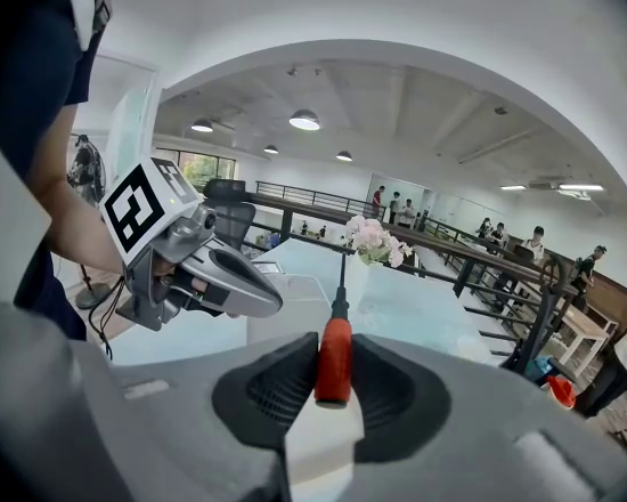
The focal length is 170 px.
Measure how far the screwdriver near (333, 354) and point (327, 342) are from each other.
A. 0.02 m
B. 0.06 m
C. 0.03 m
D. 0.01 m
D.

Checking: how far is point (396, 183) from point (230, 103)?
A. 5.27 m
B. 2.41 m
A.

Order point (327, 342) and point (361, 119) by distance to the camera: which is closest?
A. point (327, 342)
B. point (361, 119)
A.

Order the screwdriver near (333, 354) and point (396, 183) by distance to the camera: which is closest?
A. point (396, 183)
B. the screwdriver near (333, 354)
B.

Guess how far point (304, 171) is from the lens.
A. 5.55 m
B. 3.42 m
A.

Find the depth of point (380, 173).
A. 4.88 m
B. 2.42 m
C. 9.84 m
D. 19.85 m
A.

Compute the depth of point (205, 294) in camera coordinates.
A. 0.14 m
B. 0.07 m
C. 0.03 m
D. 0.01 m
A.

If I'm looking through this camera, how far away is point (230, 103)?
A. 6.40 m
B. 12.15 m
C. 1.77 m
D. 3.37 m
D.

